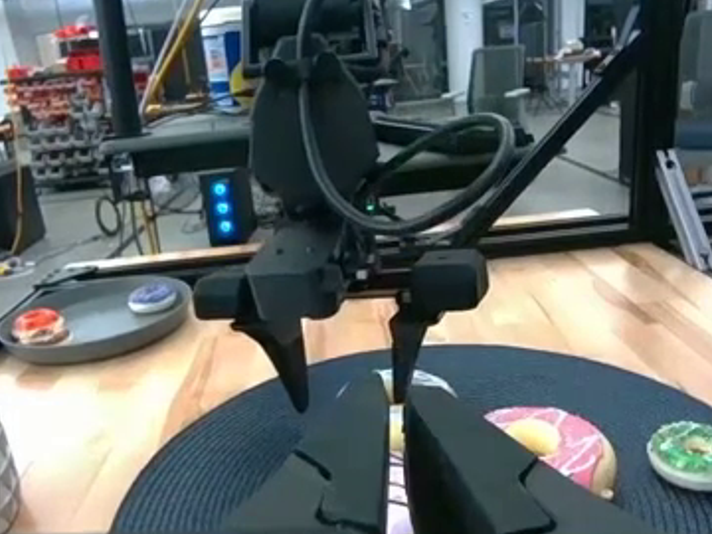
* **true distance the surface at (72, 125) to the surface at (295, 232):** 455.0 centimetres
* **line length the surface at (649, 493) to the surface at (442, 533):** 31.1 centimetres
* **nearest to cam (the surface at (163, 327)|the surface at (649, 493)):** the surface at (649, 493)
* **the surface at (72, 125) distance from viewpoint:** 436.3 centimetres
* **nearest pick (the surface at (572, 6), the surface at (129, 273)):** the surface at (129, 273)
